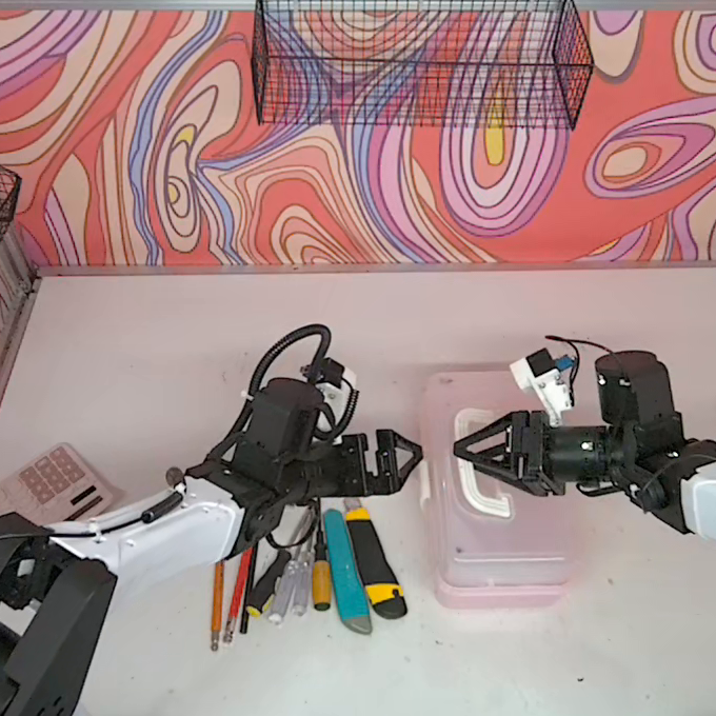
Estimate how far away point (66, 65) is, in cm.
101.6
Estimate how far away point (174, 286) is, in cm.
126.2
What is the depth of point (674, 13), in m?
0.98
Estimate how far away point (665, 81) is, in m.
1.05
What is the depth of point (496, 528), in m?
0.83
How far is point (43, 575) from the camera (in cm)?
50.0
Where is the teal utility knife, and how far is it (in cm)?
(351, 597), 88.9 cm
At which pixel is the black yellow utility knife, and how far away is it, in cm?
(381, 589), 88.9 cm
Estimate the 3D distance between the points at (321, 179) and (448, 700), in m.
0.73
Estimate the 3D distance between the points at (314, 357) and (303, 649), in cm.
33.7
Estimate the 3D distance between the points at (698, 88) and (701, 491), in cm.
66.3
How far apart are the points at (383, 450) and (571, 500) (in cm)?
21.9
